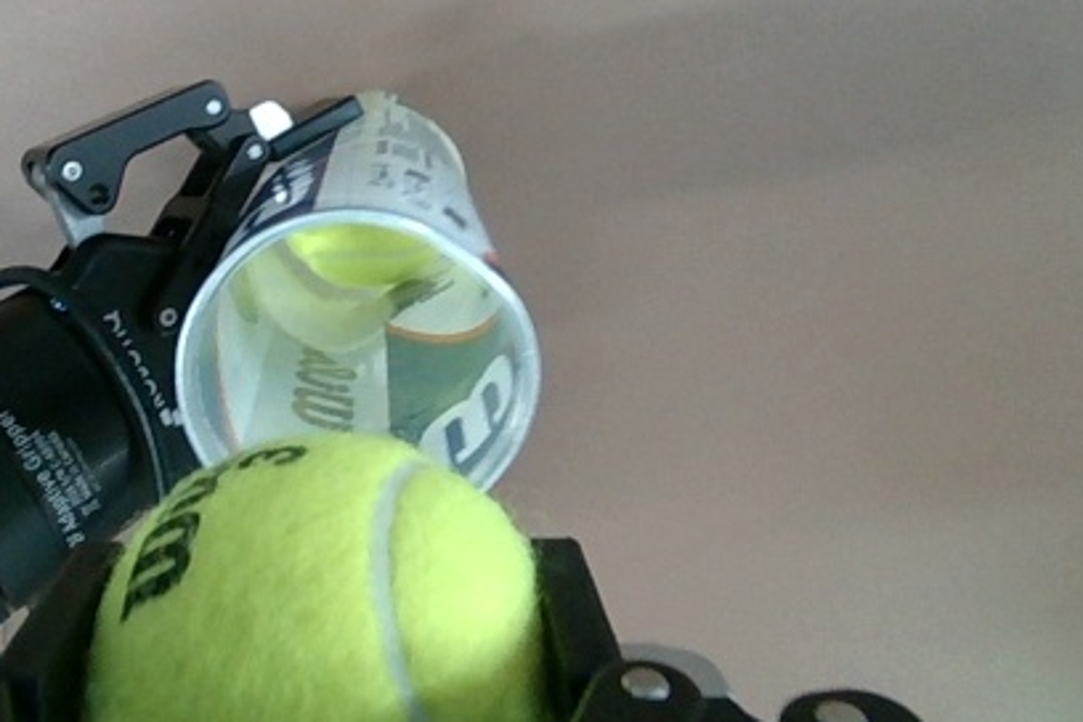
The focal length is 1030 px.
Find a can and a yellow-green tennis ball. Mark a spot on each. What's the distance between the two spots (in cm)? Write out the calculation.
Can: at (362, 309), depth: about 28.8 cm
Yellow-green tennis ball: at (319, 630), depth: about 11.3 cm
Offset across the image: about 1.8 cm
Depth offset = 28.8 - 11.3 = 17.5 cm
Total distance = sqrt(offset across the image^2 + depth offset^2) = sqrt(1.8^2 + 17.5^2) = 17.6 cm
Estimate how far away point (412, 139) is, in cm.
33.0
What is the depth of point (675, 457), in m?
0.487
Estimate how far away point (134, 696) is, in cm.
11.5
